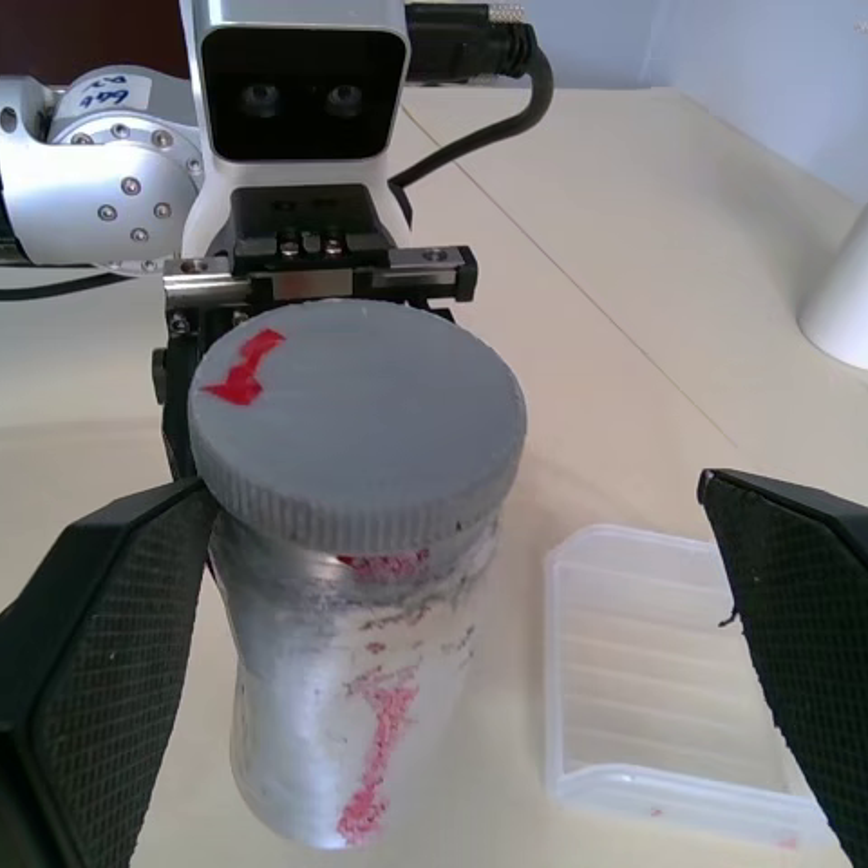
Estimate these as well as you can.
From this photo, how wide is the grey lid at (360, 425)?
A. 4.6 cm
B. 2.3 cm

A. 4.6 cm

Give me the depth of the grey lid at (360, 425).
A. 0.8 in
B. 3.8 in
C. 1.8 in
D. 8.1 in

B. 3.8 in

